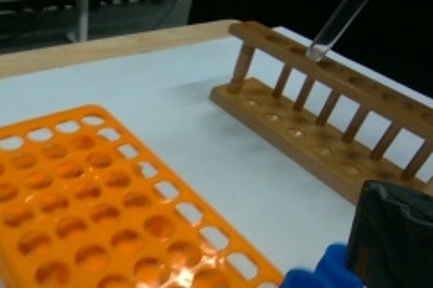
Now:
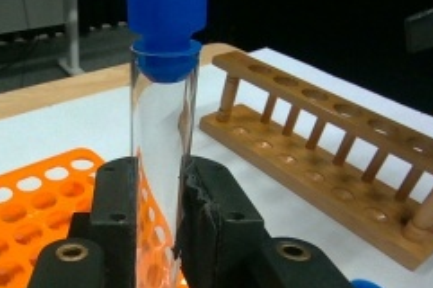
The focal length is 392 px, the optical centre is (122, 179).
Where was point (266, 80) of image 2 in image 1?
[282, 50]
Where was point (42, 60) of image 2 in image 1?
[49, 32]
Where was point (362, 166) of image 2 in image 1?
[371, 143]
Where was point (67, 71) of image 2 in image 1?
[75, 44]
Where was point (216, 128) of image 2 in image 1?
[227, 99]
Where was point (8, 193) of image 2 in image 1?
[18, 142]
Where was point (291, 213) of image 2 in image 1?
[297, 185]
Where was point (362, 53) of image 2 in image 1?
[375, 42]
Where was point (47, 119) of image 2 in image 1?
[57, 80]
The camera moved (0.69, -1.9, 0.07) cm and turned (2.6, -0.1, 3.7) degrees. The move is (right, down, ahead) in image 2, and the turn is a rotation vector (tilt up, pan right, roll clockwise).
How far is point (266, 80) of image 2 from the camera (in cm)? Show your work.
In image 1: (282, 50)
Lens distortion: small
Corrected for the turn = (282, 50) rotated by (-2.6, 0.1, -3.7) degrees = (273, 59)
Disparity in y = 59 - 80 = -21 px
Pixels from centre = 59 - 179 = -120 px
Depth = (focal length * move down - pixels from centre * move ahead) / disparity = (392 * (-1.9) - (-120) * 0.07) / (-21) = (-744.8 - (-8.4)) / (-21) = -736.4 / (-21) = 35.1 cm
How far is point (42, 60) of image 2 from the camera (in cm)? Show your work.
In image 1: (49, 32)
Lens distortion: small
Corrected for the turn = (49, 32) rotated by (-2.6, 0.1, -3.7) degrees = (42, 57)
Disparity in y = 57 - 60 = -3 px, too small to triangulate
Depth by eye: about 208.5 cm
